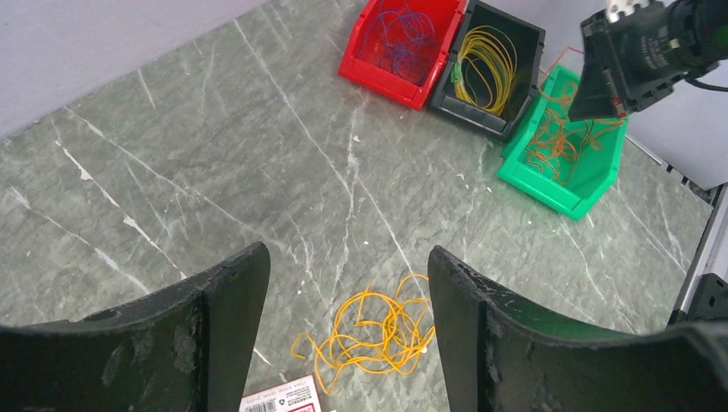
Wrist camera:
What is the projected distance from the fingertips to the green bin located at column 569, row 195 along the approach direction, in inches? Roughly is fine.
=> 9
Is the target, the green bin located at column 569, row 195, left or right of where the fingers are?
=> right
